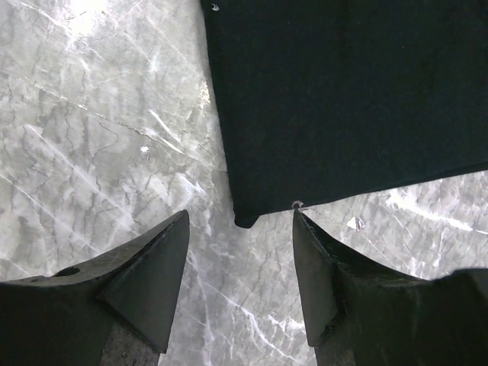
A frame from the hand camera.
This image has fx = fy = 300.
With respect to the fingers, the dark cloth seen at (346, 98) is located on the right.
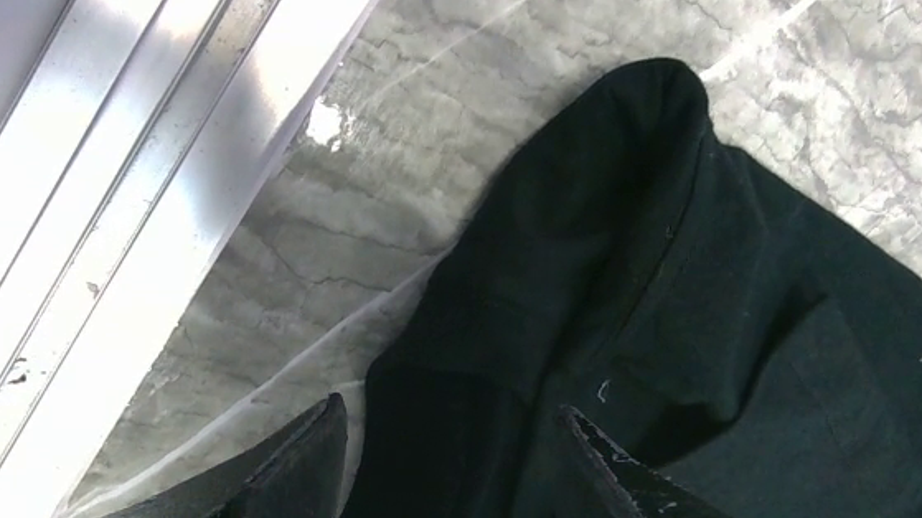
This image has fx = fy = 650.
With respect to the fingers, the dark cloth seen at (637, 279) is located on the right.
